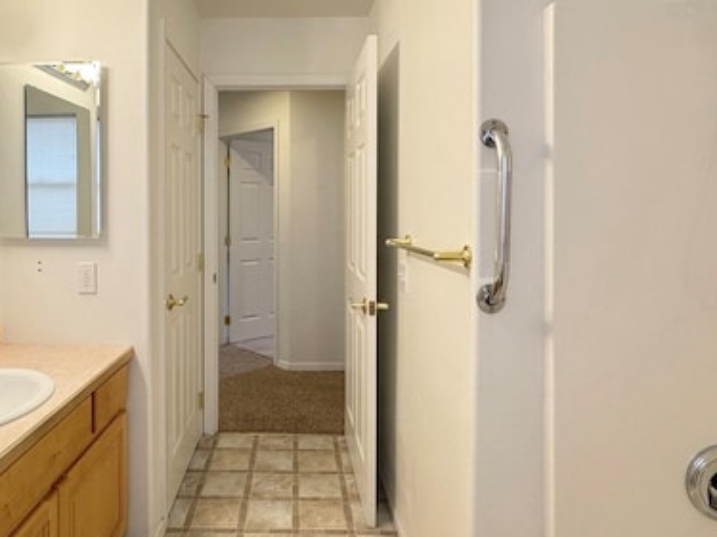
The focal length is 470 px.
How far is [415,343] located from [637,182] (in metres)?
0.90

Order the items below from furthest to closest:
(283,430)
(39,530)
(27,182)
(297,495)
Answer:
(283,430)
(297,495)
(27,182)
(39,530)

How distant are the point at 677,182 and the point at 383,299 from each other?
1.45m

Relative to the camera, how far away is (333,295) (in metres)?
4.03

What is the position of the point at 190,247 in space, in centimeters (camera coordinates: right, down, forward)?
(-90, -12, 236)

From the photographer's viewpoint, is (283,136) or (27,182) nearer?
(27,182)

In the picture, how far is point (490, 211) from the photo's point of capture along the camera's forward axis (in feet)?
4.02

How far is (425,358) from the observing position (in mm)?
1700

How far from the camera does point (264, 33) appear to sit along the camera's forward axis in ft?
8.33

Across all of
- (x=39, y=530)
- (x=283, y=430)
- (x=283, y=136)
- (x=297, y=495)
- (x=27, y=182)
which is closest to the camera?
(x=39, y=530)

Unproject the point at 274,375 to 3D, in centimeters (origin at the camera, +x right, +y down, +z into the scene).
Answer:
(-73, 84, 389)

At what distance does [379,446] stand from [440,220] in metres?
1.59

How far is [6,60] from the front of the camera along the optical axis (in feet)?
5.00

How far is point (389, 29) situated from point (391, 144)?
0.53 meters

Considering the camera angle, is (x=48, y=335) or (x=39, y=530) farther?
(x=48, y=335)

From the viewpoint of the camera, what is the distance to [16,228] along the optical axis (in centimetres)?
158

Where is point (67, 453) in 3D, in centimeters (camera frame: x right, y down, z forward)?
(-82, 51, 127)

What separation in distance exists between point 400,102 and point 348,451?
1.85 metres

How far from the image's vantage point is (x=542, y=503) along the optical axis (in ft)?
4.32

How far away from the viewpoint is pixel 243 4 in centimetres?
234

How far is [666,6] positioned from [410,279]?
1101 mm

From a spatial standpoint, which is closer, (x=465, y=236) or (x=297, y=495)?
(x=465, y=236)

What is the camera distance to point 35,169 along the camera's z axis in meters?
1.56
